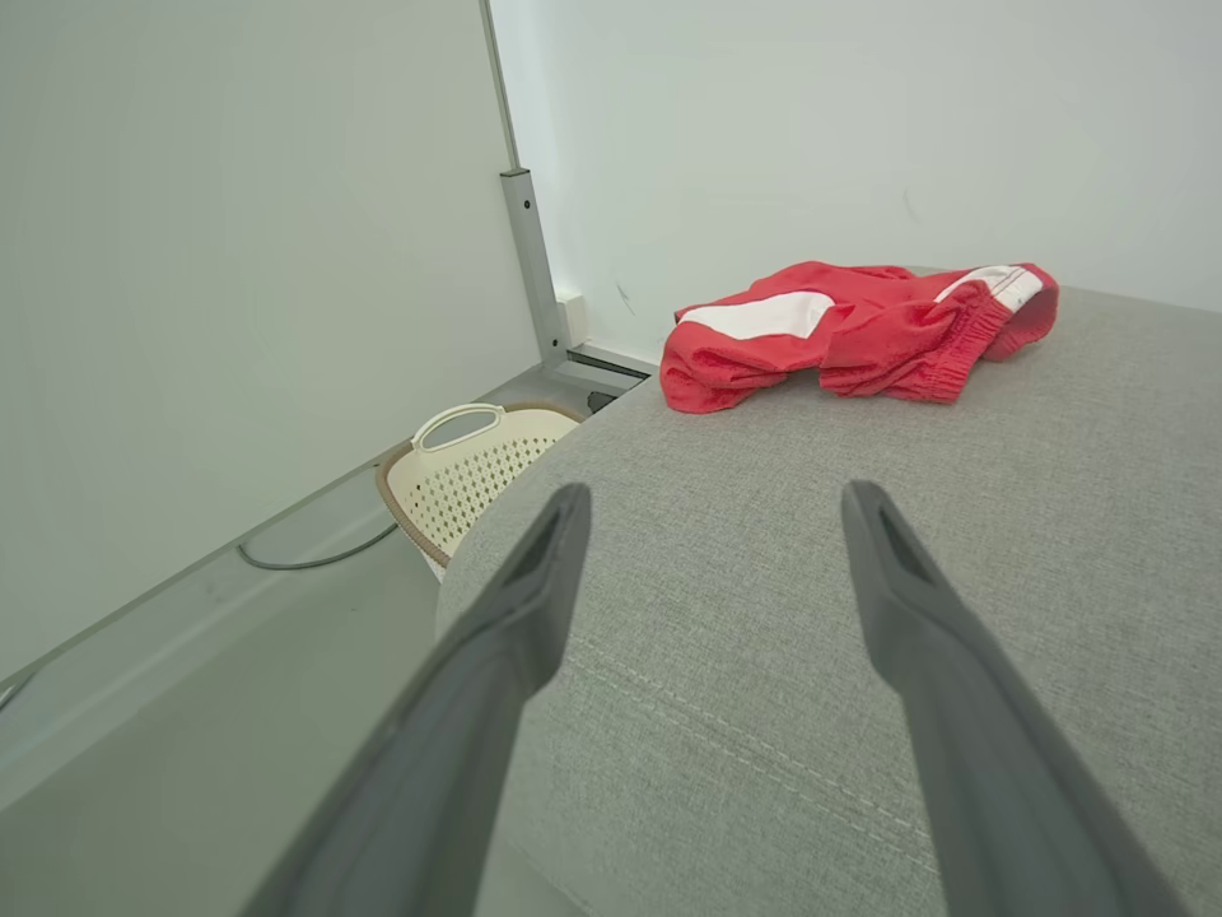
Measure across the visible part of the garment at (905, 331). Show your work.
Real size ≈ 23.5 cm
Opposite edges: (667, 340), (1050, 326)
Apparent size = √((1050 − 667)² + (340 − 326)²) = 383 px
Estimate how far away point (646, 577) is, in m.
0.282
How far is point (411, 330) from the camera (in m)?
0.849
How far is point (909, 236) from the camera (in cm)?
72.6
